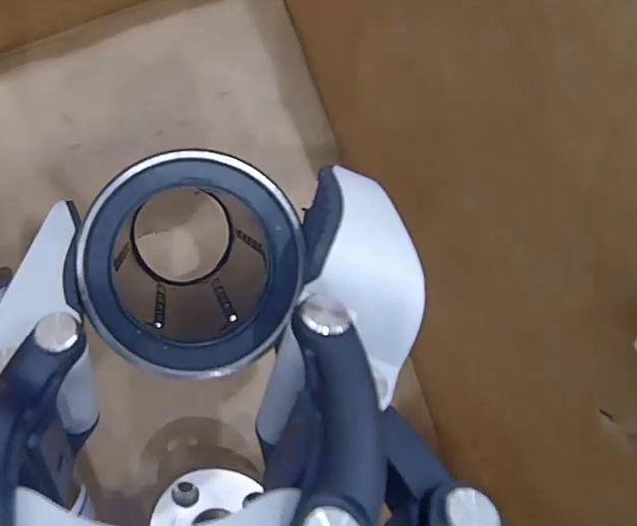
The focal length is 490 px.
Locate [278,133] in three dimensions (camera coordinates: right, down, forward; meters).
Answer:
(-0.018, -0.057, 0.217)

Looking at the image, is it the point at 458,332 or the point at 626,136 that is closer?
the point at 626,136

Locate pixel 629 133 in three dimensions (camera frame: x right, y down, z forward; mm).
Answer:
(53, -22, 96)

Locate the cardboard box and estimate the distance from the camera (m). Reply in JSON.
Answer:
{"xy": [451, 48], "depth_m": 0.128}

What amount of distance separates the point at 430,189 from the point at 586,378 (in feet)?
0.219

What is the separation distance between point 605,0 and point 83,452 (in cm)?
23.9

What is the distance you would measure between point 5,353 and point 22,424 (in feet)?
0.059

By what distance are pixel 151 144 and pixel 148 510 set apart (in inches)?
6.72

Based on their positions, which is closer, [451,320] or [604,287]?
[604,287]

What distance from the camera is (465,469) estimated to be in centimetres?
24.3

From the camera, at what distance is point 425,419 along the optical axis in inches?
10.05

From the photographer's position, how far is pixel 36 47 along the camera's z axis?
0.182 meters

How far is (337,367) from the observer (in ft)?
0.264

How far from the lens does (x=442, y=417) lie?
9.59 inches

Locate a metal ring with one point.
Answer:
[147,341]

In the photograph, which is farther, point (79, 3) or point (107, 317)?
point (79, 3)

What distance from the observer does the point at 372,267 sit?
97mm

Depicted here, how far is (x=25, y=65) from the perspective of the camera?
7.15 inches

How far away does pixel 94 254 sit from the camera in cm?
9.9
